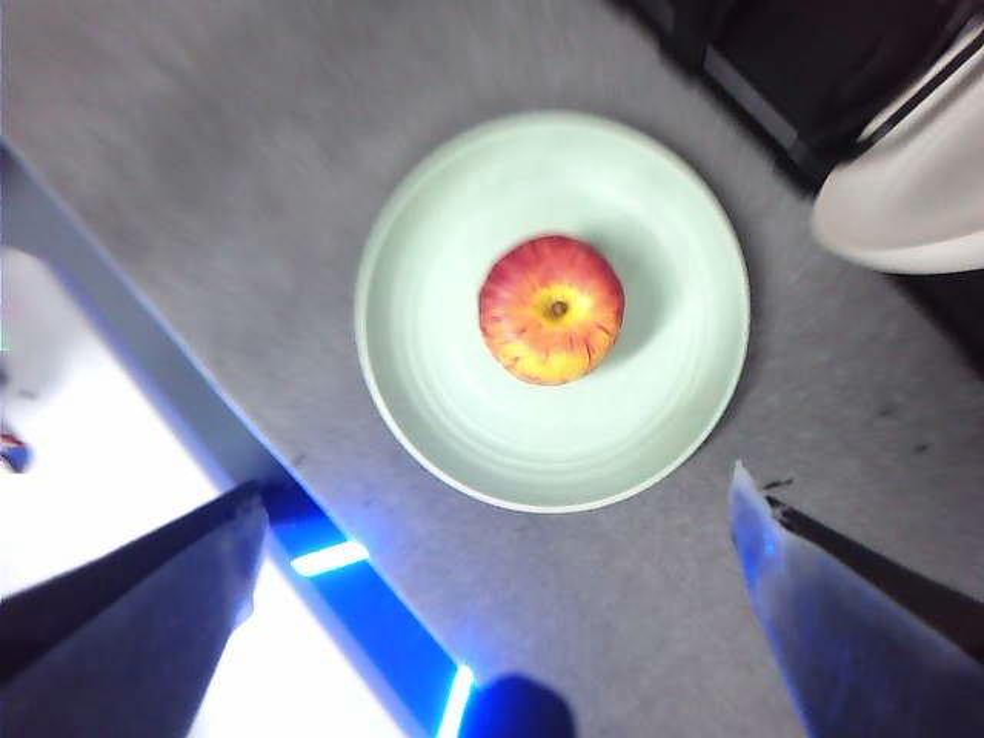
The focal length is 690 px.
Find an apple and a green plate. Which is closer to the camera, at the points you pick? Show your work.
Apple: at (551, 299), depth ≈ 31.0 cm
Green plate: at (589, 442), depth ≈ 36.5 cm
Comparison: 31.0 < 36.5
Answer: apple
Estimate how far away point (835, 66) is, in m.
0.352
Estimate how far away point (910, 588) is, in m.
0.093
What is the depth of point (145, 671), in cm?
8.5
